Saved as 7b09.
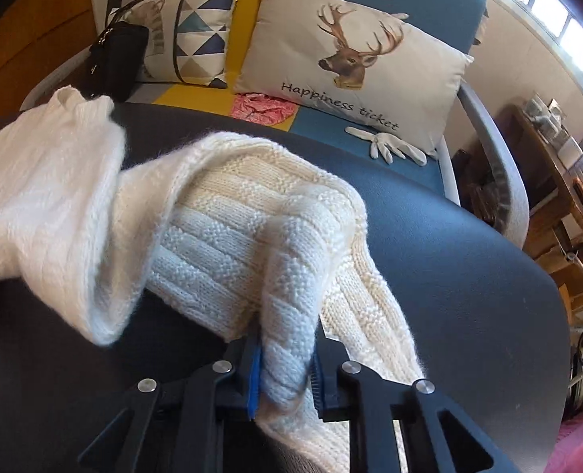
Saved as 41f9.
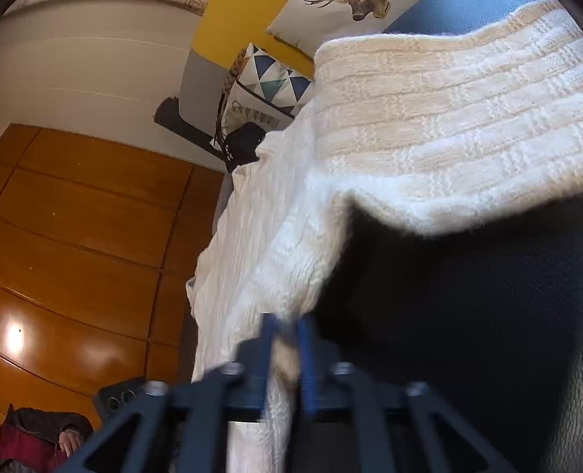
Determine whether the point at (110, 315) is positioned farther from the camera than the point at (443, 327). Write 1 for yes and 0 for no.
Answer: 1
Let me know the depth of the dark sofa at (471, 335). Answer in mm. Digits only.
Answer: 68
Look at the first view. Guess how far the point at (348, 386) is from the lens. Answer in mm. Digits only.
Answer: 64
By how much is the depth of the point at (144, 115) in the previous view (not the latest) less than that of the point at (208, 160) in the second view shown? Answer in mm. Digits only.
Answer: 1350
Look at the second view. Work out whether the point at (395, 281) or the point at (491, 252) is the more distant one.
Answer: point at (395, 281)
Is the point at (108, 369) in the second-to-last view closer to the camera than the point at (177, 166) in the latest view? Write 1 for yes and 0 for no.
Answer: 1
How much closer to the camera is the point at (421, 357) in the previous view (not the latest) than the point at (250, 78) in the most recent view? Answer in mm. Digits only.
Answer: 534
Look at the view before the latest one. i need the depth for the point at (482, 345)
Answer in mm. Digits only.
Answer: 128
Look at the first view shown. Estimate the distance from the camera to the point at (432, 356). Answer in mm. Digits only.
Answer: 121
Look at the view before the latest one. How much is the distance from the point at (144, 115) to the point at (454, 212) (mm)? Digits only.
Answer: 295
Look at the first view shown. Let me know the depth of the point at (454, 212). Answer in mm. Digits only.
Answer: 184
